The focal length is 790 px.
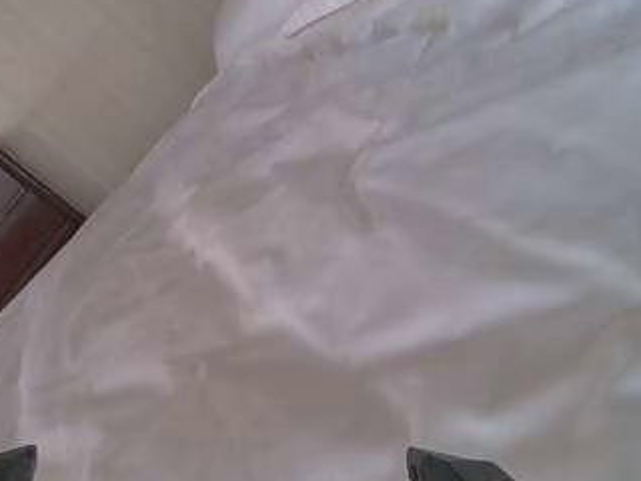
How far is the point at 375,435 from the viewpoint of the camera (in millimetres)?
376

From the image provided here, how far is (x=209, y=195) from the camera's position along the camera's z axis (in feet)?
2.626

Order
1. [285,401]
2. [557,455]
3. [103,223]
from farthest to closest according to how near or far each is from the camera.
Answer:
[103,223]
[285,401]
[557,455]

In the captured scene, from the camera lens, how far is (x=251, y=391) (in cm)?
48.3

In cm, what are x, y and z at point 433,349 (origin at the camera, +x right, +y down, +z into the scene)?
(5.3, 5.3, 39.0)

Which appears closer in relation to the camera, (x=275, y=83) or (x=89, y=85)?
(x=275, y=83)

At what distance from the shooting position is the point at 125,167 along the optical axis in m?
3.338

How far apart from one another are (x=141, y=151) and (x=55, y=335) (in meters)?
2.515

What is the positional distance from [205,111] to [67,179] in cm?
217.9

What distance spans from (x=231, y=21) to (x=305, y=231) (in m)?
0.931

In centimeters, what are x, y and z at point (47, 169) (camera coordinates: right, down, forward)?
(-116.5, -30.8, 323.9)

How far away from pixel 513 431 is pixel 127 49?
10.591 feet

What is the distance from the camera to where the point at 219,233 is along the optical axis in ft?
2.273

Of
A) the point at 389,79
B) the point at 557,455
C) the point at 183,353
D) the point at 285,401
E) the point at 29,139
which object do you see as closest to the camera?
the point at 557,455

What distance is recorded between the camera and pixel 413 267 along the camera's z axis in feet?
1.449

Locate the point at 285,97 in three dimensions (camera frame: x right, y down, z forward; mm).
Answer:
(-40, -153, 859)

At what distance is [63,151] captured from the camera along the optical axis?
3.253 meters

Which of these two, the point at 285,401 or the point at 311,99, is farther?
the point at 311,99

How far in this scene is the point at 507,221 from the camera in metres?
0.412

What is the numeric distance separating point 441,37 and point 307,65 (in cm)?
27.1

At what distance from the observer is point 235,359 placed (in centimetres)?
52.9

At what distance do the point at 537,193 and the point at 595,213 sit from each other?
0.140 ft

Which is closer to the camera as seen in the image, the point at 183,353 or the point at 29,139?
the point at 183,353
